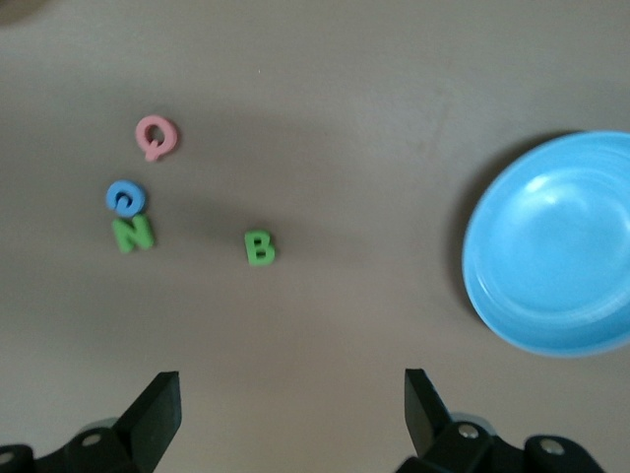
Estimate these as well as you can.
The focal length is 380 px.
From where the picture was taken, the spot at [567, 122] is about 32 cm away.
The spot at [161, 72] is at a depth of 32 cm.
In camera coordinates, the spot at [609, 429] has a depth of 39 cm.
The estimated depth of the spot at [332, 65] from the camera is 31 cm.
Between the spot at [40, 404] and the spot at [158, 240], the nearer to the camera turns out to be the spot at [158, 240].
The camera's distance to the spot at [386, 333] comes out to 37 cm.
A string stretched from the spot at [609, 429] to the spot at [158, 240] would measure 50 cm.
